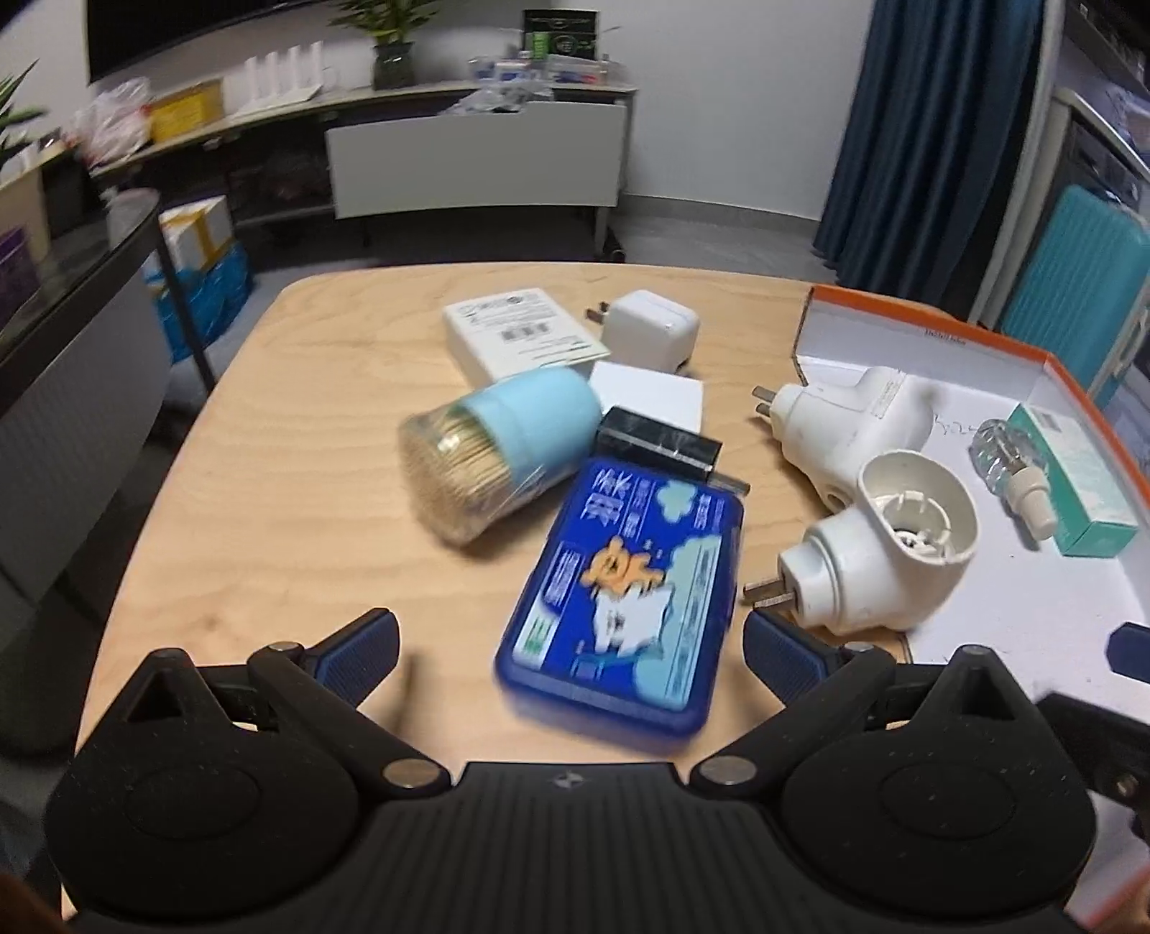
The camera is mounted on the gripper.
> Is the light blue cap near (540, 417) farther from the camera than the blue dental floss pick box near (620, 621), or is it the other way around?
Of the light blue cap near (540, 417) and the blue dental floss pick box near (620, 621), the camera is farther from the light blue cap.
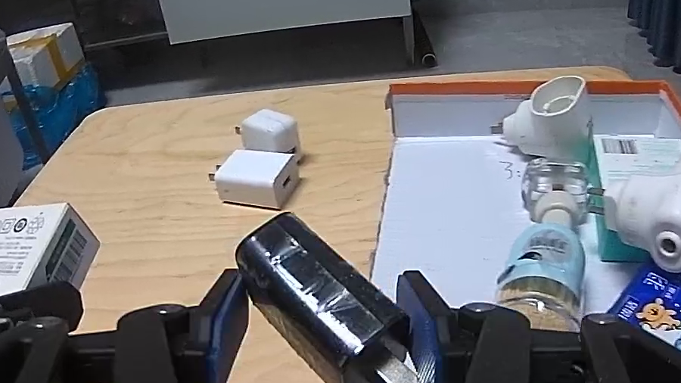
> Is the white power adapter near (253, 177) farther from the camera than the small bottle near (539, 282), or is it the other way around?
Of the white power adapter near (253, 177) and the small bottle near (539, 282), the camera is farther from the white power adapter.
